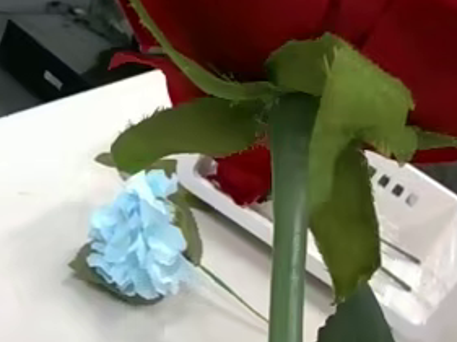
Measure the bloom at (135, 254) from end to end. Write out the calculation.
Actual size ≈ 10.8 cm
Opposite edges: (126, 184), (142, 297)
Size in pixels = √((142 − 126)² + (297 − 184)²) = 114 px
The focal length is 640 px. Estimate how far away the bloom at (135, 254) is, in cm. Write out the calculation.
Distance from the camera = focal length × actual size / size in pixels = 640 × 10.8 / 114 = 60.6 cm
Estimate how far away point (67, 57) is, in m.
2.25
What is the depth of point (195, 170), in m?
0.77
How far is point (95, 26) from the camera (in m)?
2.56
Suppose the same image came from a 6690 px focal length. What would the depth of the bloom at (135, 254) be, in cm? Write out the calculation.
Distance from the camera = focal length × actual size / size in pixels = 6690 × 10.8 / 114 = 633.8 cm
